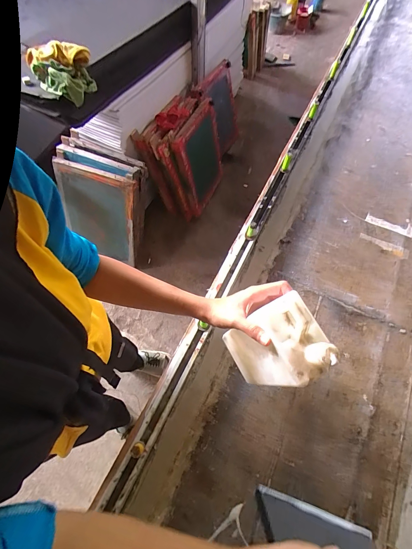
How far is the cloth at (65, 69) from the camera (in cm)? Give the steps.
Opposite edges: (25, 60), (89, 60)
Actual size: about 20.2 cm
Apparent size = 89 - 25 = 64 px
Focal length: about 280 px
Depth = focal length * actual size / apparent size = 280 * 20.2 / 64 = 88.4 cm
